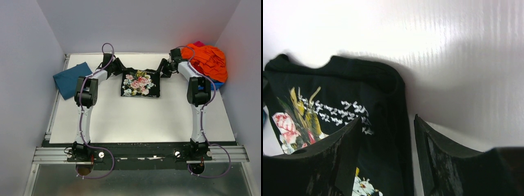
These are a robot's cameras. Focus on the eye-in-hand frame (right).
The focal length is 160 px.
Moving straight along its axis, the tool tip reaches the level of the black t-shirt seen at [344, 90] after 1.0 in.
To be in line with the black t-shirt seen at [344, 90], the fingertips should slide 1.7 in left.
